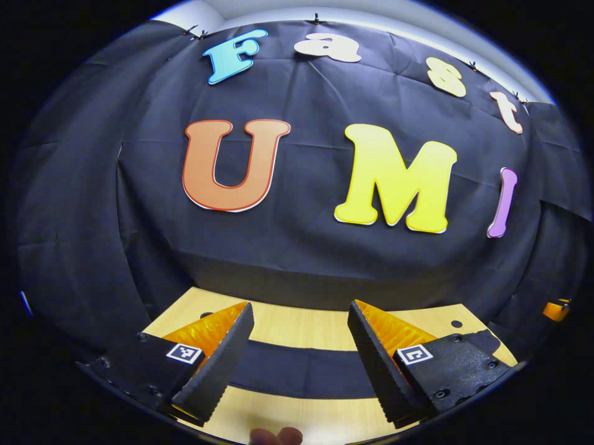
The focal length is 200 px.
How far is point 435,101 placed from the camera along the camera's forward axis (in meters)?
0.425

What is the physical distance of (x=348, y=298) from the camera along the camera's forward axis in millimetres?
560

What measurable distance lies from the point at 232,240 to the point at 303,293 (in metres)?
0.271

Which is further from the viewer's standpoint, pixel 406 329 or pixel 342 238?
pixel 342 238

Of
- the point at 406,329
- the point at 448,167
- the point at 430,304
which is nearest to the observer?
the point at 406,329

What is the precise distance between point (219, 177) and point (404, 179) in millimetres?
502

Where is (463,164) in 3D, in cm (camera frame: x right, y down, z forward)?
(52.3, -21.5, 43.7)

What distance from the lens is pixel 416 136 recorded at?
453 mm

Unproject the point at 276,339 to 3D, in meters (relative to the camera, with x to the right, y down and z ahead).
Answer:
(-0.060, 0.354, 0.441)

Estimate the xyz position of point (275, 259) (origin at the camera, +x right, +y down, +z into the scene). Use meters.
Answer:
(-0.060, 0.115, 0.524)

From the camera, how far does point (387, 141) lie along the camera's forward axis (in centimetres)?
45.3

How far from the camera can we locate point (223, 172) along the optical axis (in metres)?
0.500

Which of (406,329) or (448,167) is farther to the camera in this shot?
(448,167)

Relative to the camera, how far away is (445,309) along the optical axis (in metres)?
0.551

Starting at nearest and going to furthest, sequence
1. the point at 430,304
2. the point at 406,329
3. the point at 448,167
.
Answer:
the point at 406,329 → the point at 448,167 → the point at 430,304

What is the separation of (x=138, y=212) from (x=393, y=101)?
913 mm

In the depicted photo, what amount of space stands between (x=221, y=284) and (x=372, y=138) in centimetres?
66.9

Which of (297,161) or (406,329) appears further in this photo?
(297,161)

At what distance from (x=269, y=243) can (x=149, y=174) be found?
0.466 m

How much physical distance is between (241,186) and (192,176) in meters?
0.163

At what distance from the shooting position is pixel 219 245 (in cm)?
52.5

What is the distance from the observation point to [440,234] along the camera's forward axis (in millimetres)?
475

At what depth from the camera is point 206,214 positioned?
1.690 feet
